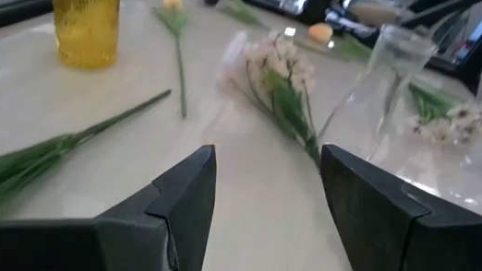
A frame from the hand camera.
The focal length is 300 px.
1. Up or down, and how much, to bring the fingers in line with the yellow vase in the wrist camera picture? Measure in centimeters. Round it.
5 cm up
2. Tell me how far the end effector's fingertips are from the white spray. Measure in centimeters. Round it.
27 cm
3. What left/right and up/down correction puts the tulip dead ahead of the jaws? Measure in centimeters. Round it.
12 cm left; 1 cm up
